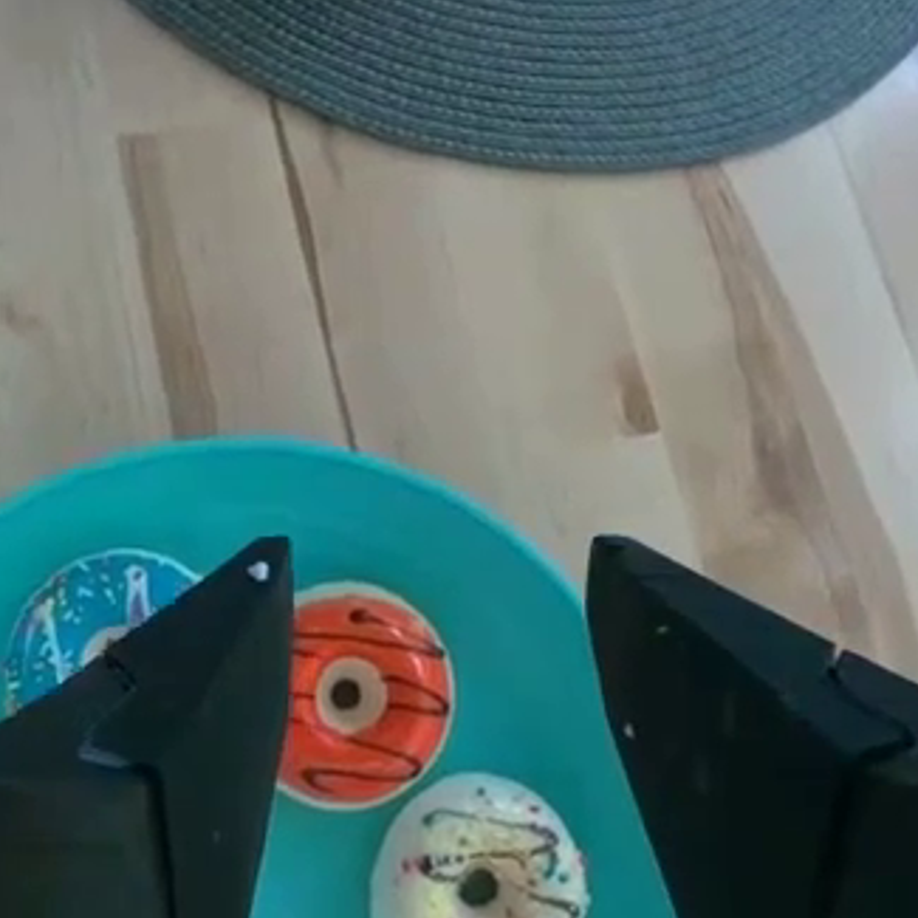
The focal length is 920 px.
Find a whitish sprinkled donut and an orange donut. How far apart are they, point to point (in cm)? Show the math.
Whitish sprinkled donut: at (481, 868), depth ≈ 20.0 cm
Orange donut: at (368, 656), depth ≈ 20.4 cm
Difference across the image ≈ 5.2 cm
Depth difference = 20.4 − 20.0 = 0.4 cm
Distance = √(difference across the image² + depth difference²) = √(5.2² + 0.4²) = 5.2 cm
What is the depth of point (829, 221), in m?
0.284
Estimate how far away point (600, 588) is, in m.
0.102
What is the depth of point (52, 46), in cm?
25.4
